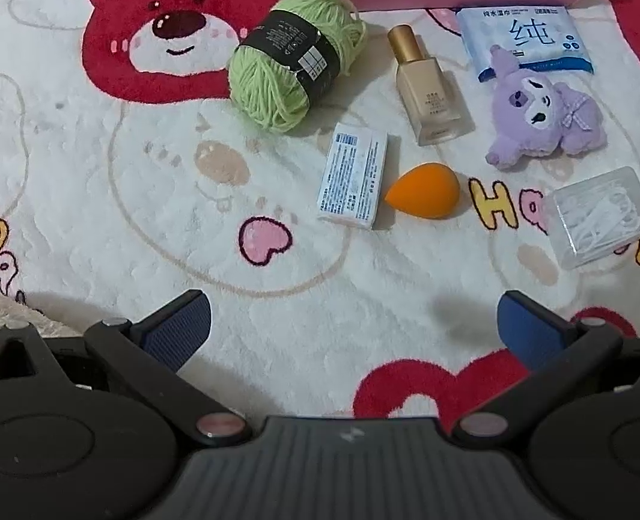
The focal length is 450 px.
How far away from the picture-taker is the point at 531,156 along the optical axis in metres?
0.320

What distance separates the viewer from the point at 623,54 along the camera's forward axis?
34.4 cm

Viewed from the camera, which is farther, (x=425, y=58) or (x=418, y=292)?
(x=425, y=58)

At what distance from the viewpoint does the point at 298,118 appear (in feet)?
1.074

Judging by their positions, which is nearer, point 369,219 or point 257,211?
point 369,219

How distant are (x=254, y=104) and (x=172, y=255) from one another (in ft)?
0.422

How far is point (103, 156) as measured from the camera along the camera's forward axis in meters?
0.351

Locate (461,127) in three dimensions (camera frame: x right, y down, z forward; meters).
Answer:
(0.117, -0.108, 0.345)

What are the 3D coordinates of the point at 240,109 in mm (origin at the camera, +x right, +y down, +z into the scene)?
(-66, -120, 346)

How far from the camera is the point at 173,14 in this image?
38.2 centimetres

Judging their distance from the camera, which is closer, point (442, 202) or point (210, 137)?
point (442, 202)

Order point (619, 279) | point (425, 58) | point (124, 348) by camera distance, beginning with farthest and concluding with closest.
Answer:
point (425, 58) → point (619, 279) → point (124, 348)

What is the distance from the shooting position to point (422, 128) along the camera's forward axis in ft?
1.062

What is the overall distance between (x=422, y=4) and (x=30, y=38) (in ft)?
1.429

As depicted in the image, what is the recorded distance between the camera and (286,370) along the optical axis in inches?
11.98

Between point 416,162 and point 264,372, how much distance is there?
0.196m

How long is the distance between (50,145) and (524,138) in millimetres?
413

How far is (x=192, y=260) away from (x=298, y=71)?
0.159 meters

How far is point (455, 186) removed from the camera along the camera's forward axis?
30.6cm

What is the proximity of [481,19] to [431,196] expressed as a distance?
0.647 ft

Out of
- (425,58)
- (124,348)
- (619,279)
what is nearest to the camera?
(124,348)

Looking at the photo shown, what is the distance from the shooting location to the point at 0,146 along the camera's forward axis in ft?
1.174

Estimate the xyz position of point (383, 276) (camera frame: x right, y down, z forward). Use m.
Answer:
(0.044, 0.012, 0.317)
